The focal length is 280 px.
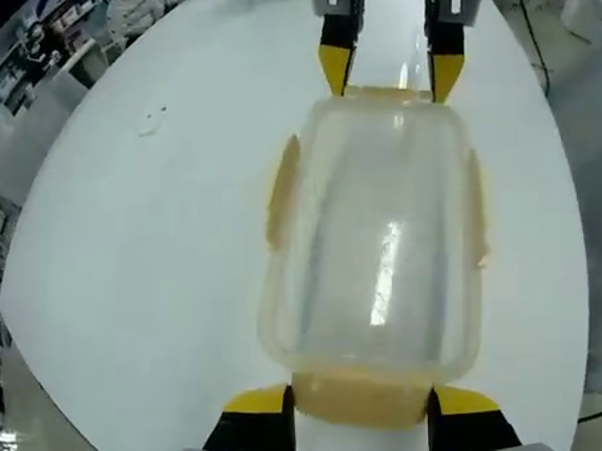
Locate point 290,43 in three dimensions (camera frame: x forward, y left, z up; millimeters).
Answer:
(415, 34, 314)

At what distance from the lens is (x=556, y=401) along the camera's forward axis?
12.9cm

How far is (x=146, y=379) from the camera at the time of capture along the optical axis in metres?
0.230

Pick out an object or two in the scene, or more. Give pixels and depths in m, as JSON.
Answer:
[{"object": "round white table", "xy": [150, 241], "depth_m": 0.295}]

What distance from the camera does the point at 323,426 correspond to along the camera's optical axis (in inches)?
7.05

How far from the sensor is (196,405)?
208mm

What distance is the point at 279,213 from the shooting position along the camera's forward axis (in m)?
0.162

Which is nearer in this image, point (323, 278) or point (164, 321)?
point (323, 278)

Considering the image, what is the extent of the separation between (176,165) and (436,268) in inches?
12.67

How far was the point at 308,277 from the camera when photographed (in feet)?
0.685

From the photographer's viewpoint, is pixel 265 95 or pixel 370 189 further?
pixel 265 95

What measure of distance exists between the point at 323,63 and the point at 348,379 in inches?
7.41

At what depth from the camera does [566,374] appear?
13.6cm

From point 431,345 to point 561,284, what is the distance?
0.486ft

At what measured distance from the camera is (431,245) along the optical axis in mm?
195

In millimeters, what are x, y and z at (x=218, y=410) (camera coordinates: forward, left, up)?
(203, 82, -157)

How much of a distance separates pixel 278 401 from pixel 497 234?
8.97 inches

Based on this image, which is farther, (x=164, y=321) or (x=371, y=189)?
(x=164, y=321)
